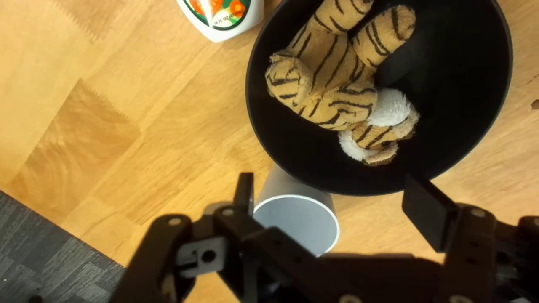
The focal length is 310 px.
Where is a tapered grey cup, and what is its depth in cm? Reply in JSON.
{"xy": [294, 223], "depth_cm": 30.1}
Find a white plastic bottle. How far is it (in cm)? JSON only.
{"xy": [223, 16], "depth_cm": 21.7}
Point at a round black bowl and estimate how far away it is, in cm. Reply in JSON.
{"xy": [454, 139], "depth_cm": 23.4}
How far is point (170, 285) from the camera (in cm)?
8.5
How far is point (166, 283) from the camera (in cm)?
8.4
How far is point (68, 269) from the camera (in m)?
1.931
